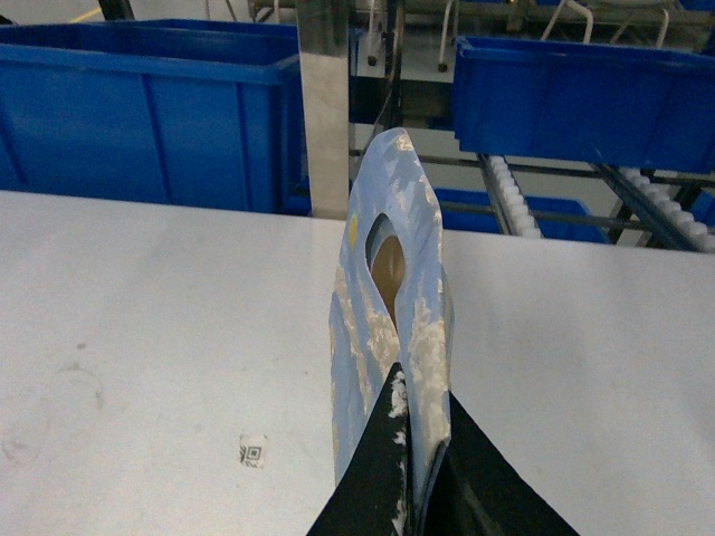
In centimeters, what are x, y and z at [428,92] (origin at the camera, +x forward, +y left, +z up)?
(111.5, -14.6, 45.8)

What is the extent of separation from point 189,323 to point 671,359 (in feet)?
1.21

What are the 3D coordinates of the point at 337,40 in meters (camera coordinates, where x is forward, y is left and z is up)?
(0.339, 0.024, 0.179)

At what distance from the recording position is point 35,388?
0.990ft

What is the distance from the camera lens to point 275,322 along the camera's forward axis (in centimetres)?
35.1

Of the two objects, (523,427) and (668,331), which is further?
(668,331)

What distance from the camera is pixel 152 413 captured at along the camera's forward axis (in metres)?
0.29

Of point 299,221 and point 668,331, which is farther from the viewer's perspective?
point 299,221

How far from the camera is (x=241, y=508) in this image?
248 millimetres

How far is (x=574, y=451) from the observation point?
0.28 metres

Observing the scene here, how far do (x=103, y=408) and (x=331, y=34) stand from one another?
31.0 centimetres

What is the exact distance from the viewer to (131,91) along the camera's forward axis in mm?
462

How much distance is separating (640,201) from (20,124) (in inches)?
33.52

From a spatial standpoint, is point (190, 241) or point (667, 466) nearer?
point (667, 466)

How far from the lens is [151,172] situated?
513 millimetres

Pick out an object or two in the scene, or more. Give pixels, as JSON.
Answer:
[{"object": "flower gift bag", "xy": [391, 324]}]

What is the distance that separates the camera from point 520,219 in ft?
1.92

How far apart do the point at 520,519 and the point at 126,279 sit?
0.40 meters
